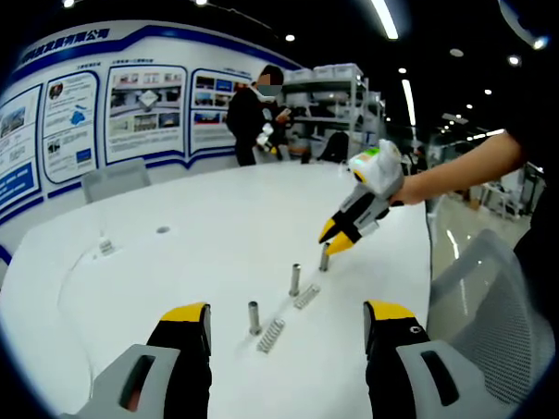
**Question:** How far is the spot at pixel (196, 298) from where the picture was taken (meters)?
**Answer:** The spot at pixel (196, 298) sits about 0.27m away.

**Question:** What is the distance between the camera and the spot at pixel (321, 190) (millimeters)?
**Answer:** Maybe 875mm.

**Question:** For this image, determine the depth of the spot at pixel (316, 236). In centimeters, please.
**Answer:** I'd say 48cm.

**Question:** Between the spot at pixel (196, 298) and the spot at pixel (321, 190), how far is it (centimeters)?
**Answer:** That's roughly 72cm.

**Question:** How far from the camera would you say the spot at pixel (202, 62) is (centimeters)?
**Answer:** Close to 177cm.

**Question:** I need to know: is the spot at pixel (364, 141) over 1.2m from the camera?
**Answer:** yes

